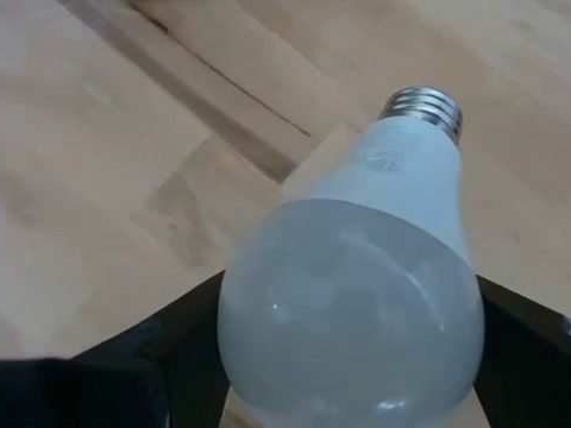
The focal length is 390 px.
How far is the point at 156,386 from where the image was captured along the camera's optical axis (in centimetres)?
5.6

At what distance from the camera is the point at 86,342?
126 millimetres

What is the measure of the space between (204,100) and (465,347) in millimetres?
118

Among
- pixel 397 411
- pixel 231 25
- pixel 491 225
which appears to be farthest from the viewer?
pixel 231 25

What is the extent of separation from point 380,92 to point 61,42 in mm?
123

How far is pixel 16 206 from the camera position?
13.8 centimetres

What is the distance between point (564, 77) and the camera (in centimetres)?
13.8

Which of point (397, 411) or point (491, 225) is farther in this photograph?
point (491, 225)

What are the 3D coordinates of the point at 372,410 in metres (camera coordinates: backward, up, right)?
(-0.069, -0.036, 0.016)

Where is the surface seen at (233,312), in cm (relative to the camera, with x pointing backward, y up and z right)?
(-7.8, -2.0, -1.0)

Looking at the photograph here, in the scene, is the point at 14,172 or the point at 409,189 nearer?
the point at 409,189

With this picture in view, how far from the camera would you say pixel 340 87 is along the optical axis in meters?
0.142

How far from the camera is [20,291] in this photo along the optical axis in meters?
0.131

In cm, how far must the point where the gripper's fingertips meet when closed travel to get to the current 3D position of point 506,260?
5.9

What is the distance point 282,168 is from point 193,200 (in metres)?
0.033

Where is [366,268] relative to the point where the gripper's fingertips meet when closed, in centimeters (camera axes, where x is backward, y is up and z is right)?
(3.7, 0.9, -0.3)

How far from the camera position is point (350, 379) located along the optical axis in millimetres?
69

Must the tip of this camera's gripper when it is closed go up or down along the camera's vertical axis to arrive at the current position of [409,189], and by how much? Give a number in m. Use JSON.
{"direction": "up", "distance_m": 0.024}

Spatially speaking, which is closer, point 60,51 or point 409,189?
point 409,189

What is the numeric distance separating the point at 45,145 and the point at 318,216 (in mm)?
116

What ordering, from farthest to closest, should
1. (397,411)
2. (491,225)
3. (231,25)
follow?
1. (231,25)
2. (491,225)
3. (397,411)

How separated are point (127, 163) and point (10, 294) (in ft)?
0.186

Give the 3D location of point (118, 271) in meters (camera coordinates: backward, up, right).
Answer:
(-0.131, -0.019, -0.055)

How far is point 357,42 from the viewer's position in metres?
0.146

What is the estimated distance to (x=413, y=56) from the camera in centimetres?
14.3

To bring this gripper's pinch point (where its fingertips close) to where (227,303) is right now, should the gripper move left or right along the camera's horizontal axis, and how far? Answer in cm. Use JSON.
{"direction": "left", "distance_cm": 3.0}

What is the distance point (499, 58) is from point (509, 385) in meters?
0.121
